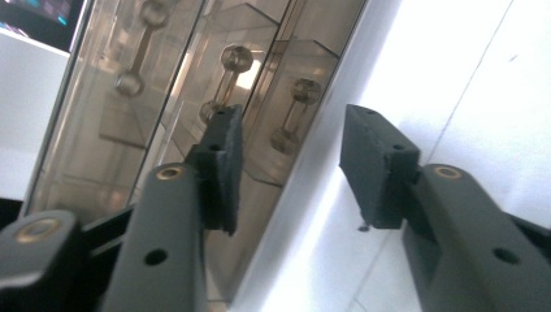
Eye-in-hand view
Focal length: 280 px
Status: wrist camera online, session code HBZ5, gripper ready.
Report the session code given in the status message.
The session code is HBZ5.
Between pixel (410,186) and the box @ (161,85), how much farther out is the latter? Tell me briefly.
Close to 1.3 inches.
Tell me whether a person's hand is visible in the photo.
No, no hand is visible.
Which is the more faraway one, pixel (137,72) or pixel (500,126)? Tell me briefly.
Pixel (137,72), by depth.
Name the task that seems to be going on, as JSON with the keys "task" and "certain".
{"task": "reaching toward clear plastic pieces with dumbbell-shaped features, perhaps to grasp one", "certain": false}
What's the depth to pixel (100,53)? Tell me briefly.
Estimated at 3.8 inches.
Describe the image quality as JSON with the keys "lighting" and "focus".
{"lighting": "bright, with a washed-out pale area on the right", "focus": "somewhat soft"}
